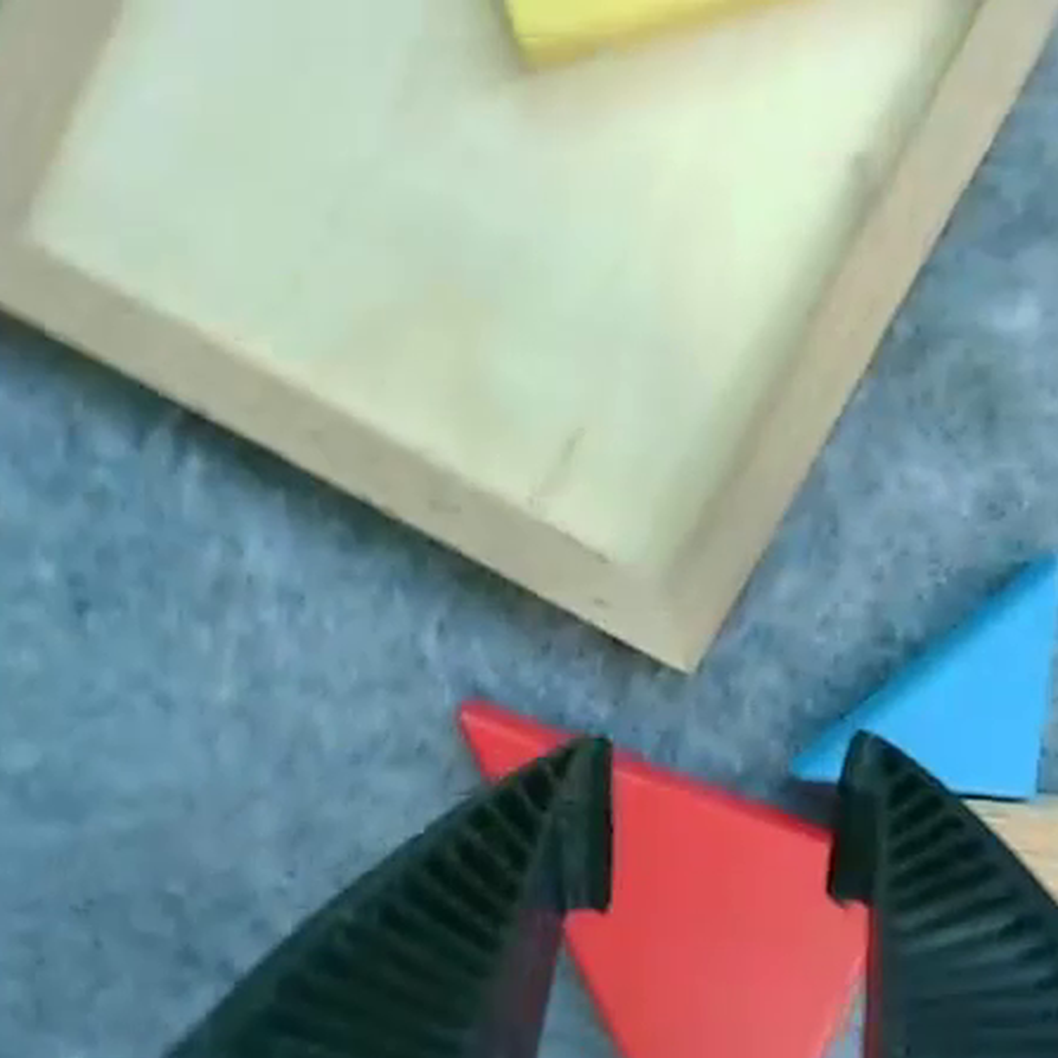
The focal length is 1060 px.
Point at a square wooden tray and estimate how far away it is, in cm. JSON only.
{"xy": [564, 313], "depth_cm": 14.6}
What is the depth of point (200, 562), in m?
0.151
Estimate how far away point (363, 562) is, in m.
0.152
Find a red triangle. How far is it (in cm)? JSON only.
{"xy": [723, 959], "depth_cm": 15.8}
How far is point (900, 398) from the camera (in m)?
0.149
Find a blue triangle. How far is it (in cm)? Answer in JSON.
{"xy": [969, 708], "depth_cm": 14.7}
